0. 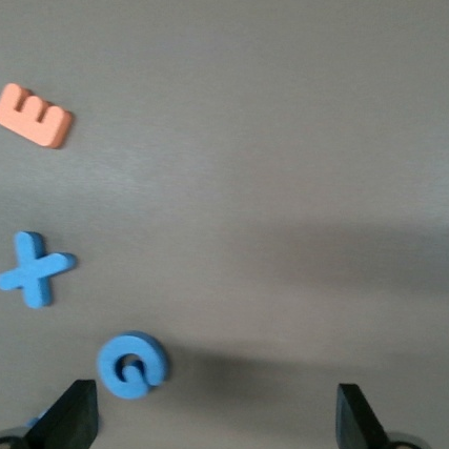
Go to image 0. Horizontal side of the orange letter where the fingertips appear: right
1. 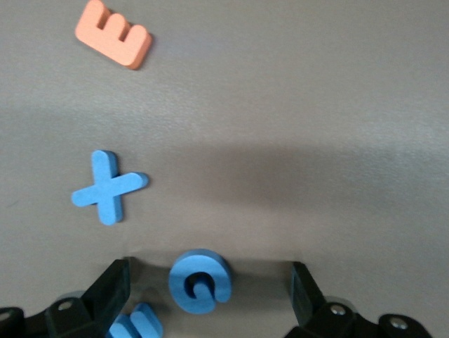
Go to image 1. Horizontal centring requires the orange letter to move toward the right.
